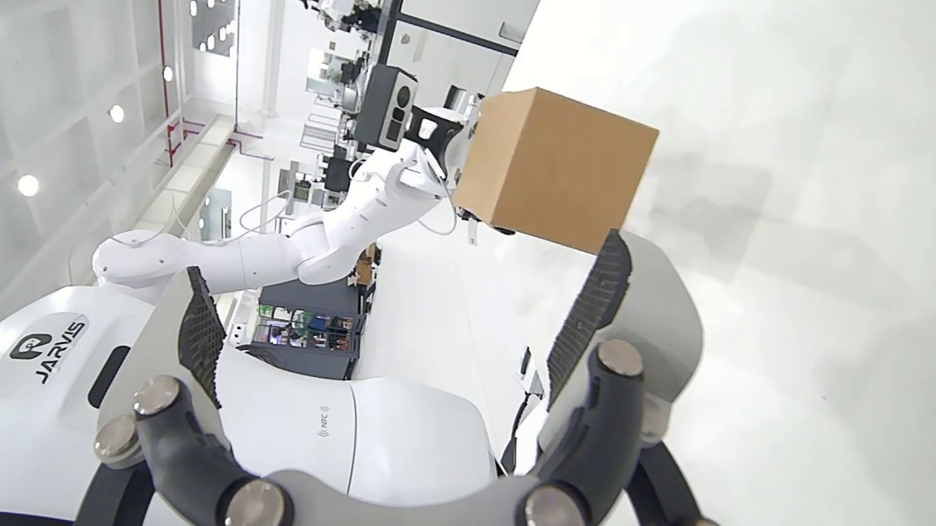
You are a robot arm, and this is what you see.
Prompt: What does the small brown cardboard carton measure lengthwise, in inches? Roughly is fine.
Response: 5 in

Prompt: What's the range from the camera to the small brown cardboard carton, in inches? Roughly is fine.
Response: 9 in

Prompt: Quick check: width of the small brown cardboard carton, in inches? Roughly is fine.
Response: 3 in

